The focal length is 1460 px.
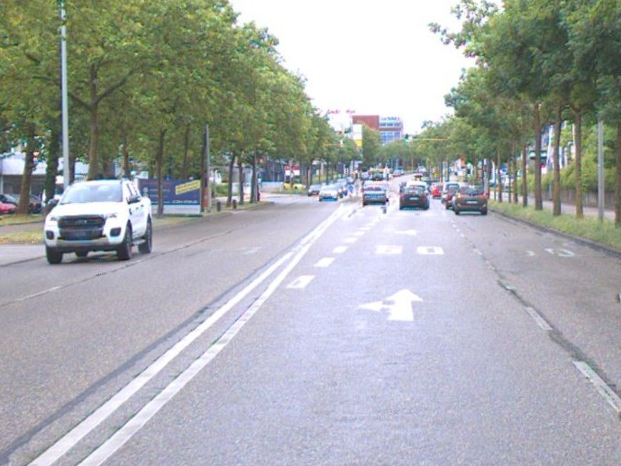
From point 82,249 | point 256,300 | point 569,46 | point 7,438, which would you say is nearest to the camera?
point 7,438

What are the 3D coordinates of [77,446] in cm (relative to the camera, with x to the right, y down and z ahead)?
(-134, 118, 872)

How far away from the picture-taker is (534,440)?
29.4 feet

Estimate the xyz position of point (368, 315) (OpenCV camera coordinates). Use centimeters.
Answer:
(70, 95, 1764)

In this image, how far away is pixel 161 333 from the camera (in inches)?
618

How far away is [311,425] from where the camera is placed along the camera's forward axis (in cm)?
951

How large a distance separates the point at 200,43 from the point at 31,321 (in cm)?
3691

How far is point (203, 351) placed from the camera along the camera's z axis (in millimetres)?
13859

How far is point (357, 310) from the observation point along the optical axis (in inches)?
724

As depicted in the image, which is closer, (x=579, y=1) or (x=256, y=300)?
(x=256, y=300)

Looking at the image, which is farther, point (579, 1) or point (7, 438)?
point (579, 1)

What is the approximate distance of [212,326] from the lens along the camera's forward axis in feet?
52.9

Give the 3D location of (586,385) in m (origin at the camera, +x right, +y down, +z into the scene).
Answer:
(2.20, 1.16, 11.50)

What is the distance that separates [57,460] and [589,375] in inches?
209

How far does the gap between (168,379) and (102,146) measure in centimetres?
5768

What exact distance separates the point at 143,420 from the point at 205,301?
32.9 ft

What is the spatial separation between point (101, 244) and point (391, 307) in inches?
654

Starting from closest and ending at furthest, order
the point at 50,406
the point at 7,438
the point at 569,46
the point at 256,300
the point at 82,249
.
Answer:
the point at 7,438 < the point at 50,406 < the point at 256,300 < the point at 82,249 < the point at 569,46

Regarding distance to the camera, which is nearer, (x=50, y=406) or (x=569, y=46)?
(x=50, y=406)

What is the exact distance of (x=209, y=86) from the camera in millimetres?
52870

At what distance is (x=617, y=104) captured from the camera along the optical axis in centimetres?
3638

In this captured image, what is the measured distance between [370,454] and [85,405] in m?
2.71

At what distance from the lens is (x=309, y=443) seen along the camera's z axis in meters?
8.83
